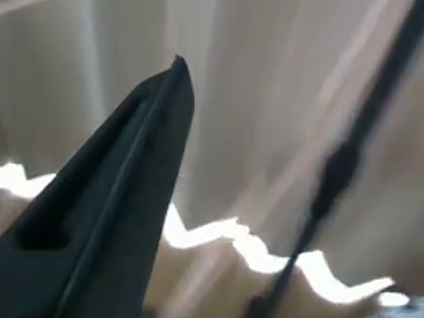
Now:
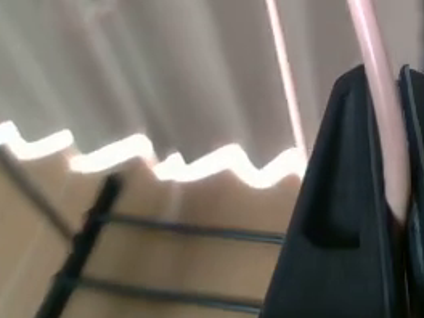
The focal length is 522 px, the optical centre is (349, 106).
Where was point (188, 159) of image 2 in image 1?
[30, 174]
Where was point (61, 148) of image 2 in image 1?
out of view
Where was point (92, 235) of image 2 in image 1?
out of view
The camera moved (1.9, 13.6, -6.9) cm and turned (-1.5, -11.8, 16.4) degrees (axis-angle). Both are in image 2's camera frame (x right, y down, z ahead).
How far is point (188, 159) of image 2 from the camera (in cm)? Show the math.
Same point in image 1: (30, 174)
Lens distortion: too large to triangulate
Depth by eye ≈ 124.9 cm
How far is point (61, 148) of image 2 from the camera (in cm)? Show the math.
Same point in image 1: out of view, so can't triangulate
Depth by eye ≈ 124.1 cm
